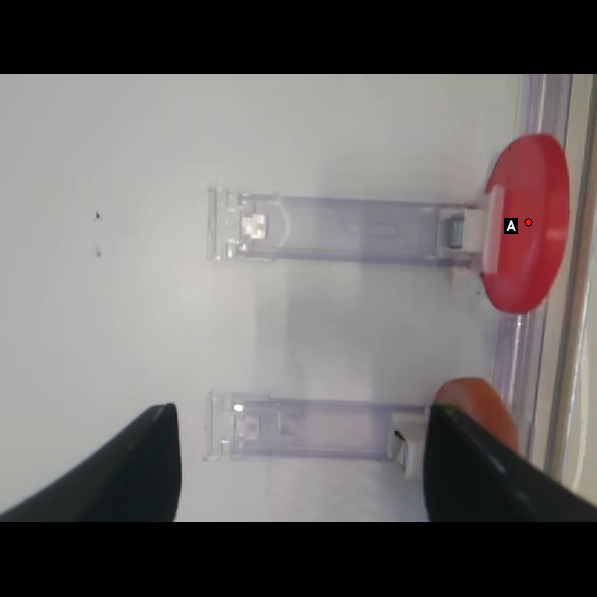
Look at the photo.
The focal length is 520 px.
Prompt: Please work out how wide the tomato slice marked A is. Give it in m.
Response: 0.039

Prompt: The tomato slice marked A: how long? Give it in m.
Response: 0.079

